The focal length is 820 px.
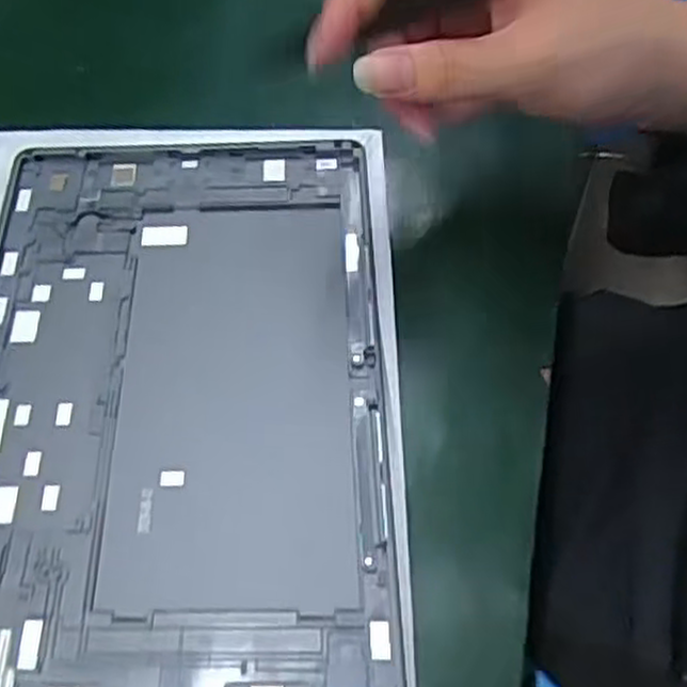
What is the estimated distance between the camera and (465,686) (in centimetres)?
27.5

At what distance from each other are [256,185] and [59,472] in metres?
0.16

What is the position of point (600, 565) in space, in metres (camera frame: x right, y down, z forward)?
(0.124, 0.108, 0.418)

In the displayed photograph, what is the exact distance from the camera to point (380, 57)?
0.916ft

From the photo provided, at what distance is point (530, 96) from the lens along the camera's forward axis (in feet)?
0.94

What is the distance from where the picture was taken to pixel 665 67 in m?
0.29

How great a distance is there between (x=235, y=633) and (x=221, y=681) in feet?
0.05

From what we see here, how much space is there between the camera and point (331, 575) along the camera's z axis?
286mm

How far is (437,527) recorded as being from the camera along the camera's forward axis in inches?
11.74

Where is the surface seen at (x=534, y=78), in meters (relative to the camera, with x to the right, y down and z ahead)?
(0.065, -0.090, 0.279)

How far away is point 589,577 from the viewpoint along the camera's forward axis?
418 mm

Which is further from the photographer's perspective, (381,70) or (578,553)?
(578,553)

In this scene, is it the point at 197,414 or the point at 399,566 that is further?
the point at 197,414

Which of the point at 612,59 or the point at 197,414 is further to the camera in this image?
the point at 197,414

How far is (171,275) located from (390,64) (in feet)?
0.45

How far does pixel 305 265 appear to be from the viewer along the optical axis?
1.186ft

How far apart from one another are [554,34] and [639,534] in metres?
0.26

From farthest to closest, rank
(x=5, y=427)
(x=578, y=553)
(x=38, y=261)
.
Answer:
(x=578, y=553)
(x=38, y=261)
(x=5, y=427)

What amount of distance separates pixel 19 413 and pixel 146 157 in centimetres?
14.2

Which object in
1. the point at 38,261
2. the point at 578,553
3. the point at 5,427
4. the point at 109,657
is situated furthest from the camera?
the point at 578,553

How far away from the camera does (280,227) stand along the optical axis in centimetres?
36.9

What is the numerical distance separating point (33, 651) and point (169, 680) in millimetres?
47

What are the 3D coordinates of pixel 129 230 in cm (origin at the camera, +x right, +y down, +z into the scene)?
(-9.7, -5.1, 36.3)
